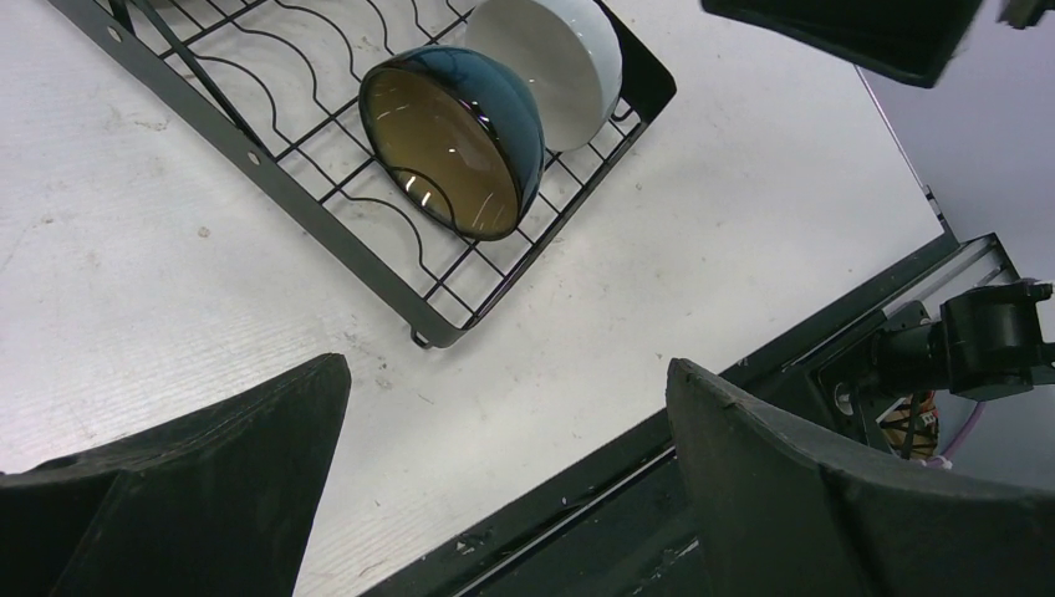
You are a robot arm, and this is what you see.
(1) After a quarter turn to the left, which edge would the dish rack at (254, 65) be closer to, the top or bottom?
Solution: bottom
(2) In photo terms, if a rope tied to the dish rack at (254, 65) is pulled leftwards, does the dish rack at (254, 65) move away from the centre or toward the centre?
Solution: away from the centre
